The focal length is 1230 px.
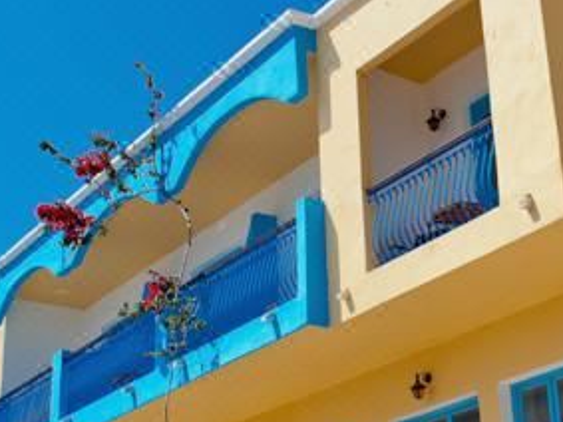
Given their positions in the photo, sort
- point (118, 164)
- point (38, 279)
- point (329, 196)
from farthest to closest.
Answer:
point (38, 279), point (118, 164), point (329, 196)

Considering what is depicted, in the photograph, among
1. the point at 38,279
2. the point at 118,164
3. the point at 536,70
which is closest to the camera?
the point at 536,70

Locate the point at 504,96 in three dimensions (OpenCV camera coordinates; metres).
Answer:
(1.77, -0.92, 9.73)

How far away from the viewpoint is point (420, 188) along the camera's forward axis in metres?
11.1

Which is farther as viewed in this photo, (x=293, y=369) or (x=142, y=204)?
(x=142, y=204)

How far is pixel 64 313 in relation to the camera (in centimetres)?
1933

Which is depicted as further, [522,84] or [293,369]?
[293,369]

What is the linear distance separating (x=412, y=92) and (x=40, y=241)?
628cm

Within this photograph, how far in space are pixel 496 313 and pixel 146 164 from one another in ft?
16.6

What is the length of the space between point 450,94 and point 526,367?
365cm

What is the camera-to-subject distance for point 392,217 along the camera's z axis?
11.2 metres

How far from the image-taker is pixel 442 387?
11.6 m

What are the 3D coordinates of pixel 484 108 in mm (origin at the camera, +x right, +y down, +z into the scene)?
(2101, -1066, 12681)

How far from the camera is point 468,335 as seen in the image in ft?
37.6

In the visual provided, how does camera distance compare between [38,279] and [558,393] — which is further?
[38,279]

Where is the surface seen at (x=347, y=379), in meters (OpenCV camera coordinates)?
(0.69, 1.75, 12.91)

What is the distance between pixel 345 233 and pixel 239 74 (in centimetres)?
263

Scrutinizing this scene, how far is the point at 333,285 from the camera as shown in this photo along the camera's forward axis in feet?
37.0

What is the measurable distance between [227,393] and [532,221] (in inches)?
205

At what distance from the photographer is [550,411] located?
10563mm

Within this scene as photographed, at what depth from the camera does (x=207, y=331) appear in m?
13.1

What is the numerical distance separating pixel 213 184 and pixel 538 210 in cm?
676

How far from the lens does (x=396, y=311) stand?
10833mm
